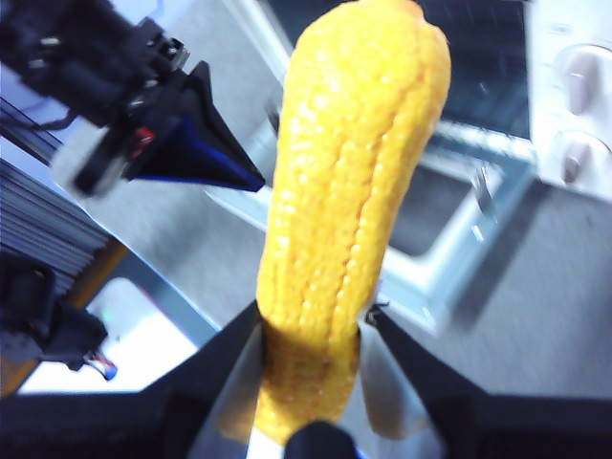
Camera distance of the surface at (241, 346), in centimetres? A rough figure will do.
Estimated at 10 cm.
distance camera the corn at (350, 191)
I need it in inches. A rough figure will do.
Close to 4 in.
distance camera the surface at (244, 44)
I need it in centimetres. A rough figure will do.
Somewhere near 69 cm.
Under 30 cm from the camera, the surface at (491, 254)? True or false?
False
